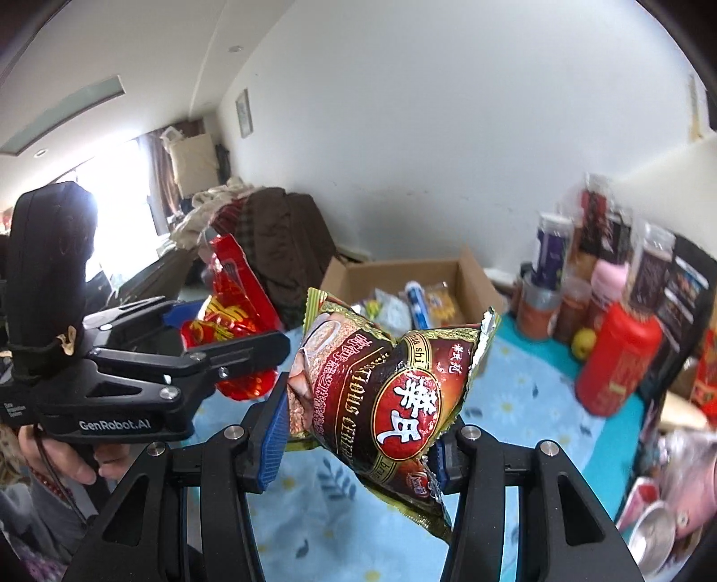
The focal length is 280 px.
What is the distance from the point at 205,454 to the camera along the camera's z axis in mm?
62

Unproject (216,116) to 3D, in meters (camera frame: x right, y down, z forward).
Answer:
(-1.583, -2.180, 2.341)

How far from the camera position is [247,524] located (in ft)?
0.15

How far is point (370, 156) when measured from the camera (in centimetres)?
87.1

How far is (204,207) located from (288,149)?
2.970 ft

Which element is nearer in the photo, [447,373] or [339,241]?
[447,373]

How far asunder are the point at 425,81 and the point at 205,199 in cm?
213.5

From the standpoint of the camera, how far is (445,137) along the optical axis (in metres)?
0.61

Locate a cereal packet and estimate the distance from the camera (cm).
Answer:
(381,394), 7.7 cm

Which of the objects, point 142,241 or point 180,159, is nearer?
point 180,159

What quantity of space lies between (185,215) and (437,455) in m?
2.62

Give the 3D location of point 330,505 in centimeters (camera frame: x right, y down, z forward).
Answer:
(-2.6, 22.2, 24.8)

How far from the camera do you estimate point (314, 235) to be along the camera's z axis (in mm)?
1041

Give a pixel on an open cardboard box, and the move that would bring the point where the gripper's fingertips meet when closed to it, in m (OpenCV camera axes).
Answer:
(395, 273), offset (0.084, -0.102, 0.431)

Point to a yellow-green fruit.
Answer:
(583, 343)

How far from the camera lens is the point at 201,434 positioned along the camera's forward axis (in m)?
0.33

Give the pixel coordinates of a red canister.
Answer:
(614,363)

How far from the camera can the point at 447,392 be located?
0.240ft

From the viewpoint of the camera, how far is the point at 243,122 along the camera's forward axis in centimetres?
170.2

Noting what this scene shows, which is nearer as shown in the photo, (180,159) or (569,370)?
(569,370)

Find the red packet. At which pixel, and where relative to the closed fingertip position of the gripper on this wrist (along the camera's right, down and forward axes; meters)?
(229, 314), offset (-0.069, -0.032, 0.011)

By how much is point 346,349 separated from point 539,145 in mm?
627
